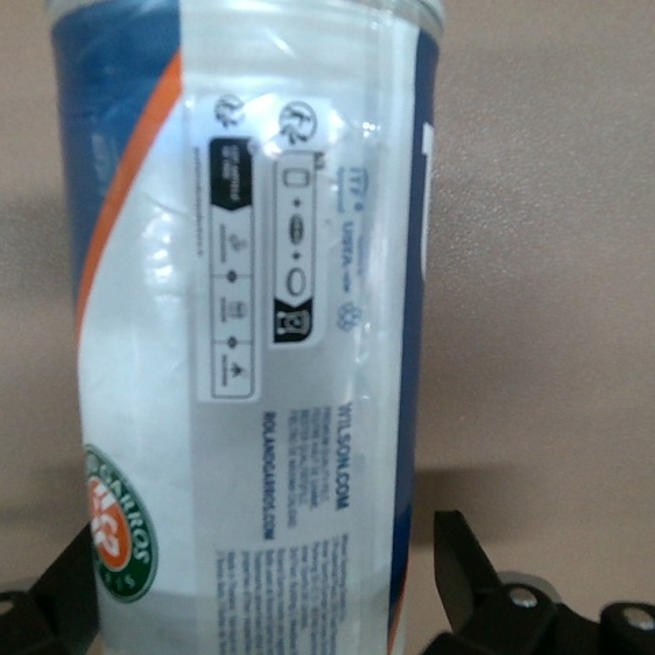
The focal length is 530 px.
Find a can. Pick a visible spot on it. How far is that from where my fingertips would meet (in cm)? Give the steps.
Where the fingertips would meet: pixel (279, 521), depth ~ 16.4 cm
Can: pixel (249, 137), depth ~ 7.9 cm
Forward = object depth - fingertip depth = 7.9 - 16.4 = -8.5 cm
Right of the fingertips ~ 0.1 cm
Down from the fingertips ~ -8.8 cm
Total distance = sqrt(forward**2 + right**2 + down**2) = sqrt((-8.5)**2 + 0.1**2 + (-8.8)**2) = 12.2 cm
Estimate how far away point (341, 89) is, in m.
0.081
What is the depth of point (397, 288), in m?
0.093
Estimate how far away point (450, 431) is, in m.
0.159
